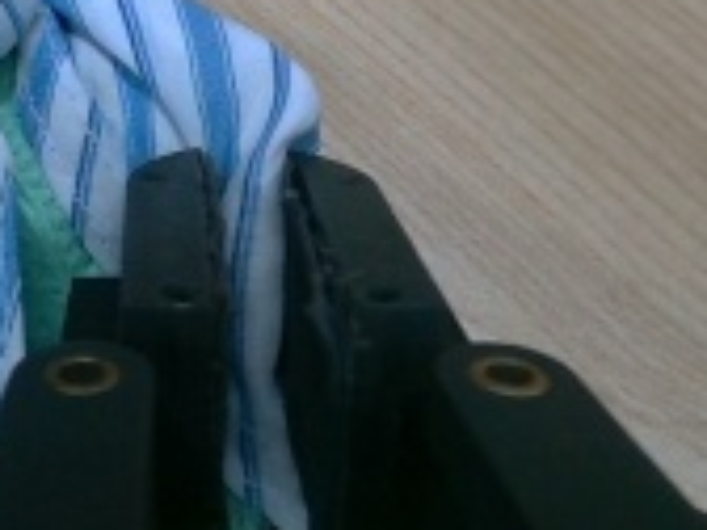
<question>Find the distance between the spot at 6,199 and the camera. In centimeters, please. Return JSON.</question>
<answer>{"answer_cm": 8.1}</answer>
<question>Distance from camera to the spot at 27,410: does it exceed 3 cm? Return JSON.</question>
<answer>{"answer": true}</answer>
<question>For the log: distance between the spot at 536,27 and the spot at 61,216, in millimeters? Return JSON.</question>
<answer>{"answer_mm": 71}</answer>
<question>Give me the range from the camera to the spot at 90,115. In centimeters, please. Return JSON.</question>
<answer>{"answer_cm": 8.8}</answer>
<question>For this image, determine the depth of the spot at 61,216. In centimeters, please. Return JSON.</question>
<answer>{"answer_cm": 8.7}</answer>
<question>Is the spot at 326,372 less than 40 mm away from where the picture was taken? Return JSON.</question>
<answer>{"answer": false}</answer>
